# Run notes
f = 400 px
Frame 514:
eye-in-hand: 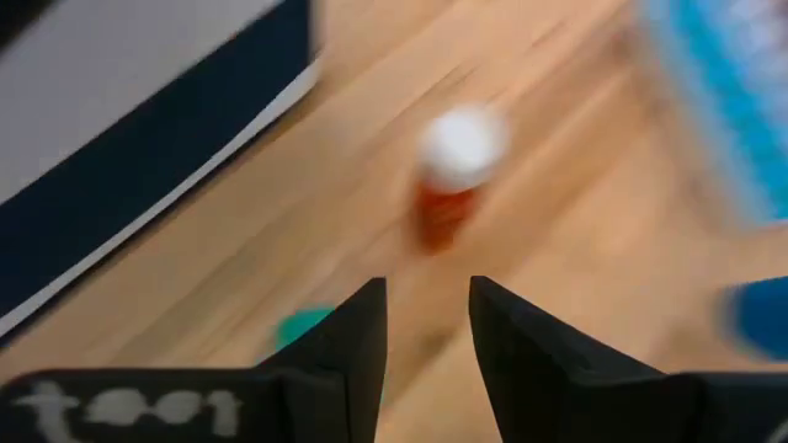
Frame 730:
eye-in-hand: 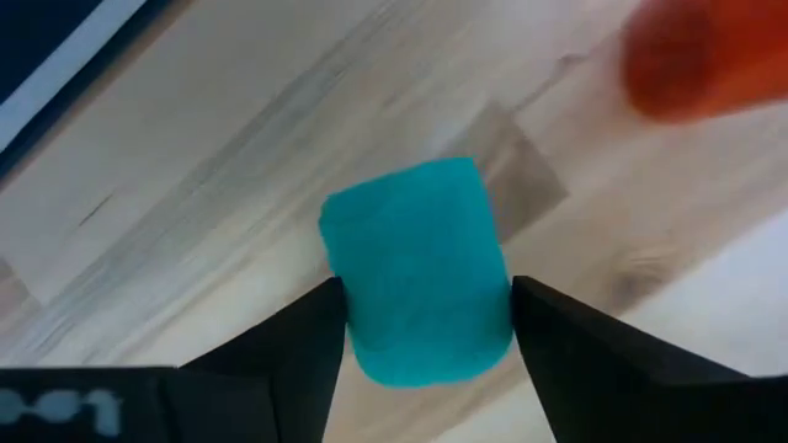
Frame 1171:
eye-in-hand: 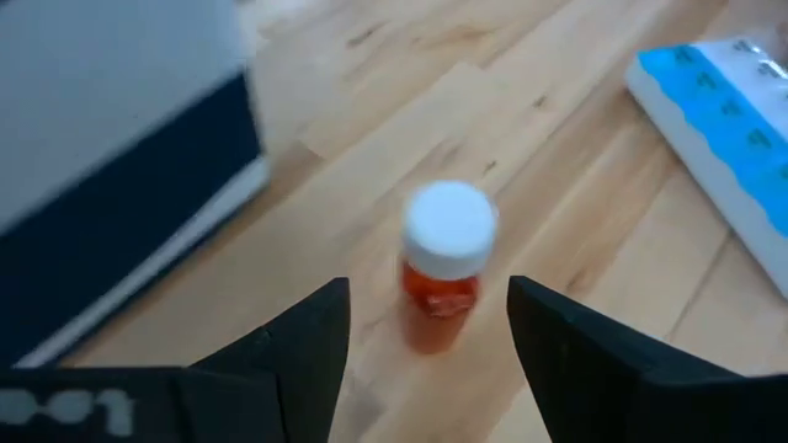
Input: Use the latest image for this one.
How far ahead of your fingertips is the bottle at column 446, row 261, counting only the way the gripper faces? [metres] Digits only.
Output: 0.017
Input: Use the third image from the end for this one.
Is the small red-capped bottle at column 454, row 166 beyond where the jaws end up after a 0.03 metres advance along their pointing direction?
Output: Yes.
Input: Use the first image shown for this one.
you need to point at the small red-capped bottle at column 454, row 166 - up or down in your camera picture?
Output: up
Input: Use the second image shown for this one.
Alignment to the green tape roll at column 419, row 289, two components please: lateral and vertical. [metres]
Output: 0.004 left, 0.006 up
